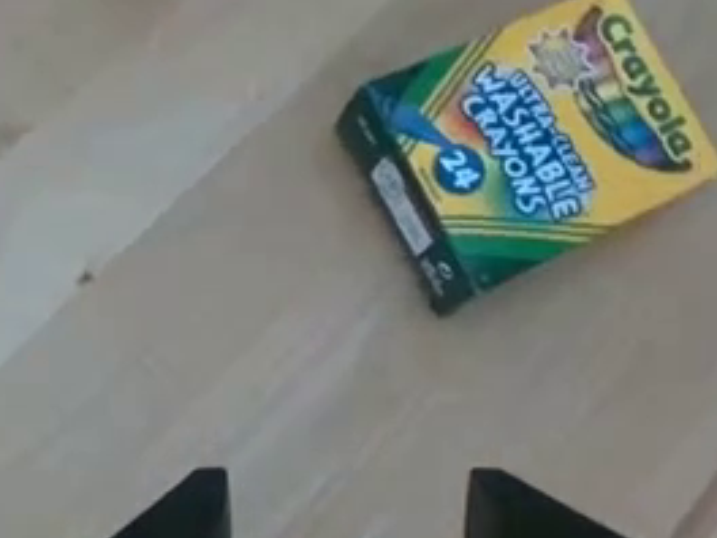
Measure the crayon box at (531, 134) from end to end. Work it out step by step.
Actual size ≈ 10.2 cm
Endpoints: (384, 210), (665, 67)
Size in pixels = √((665 − 384)² + (210 − 67)²) = 315 px
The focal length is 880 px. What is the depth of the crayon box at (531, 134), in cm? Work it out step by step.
Depth = focal length × actual size / size in pixels = 880 × 10.2 / 315 = 28.5 cm
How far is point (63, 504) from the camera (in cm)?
25.2
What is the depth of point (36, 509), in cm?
25.1
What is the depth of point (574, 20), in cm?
27.6
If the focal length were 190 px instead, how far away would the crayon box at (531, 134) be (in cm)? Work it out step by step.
Depth = focal length × actual size / size in pixels = 190 × 10.2 / 315 = 6.2 cm
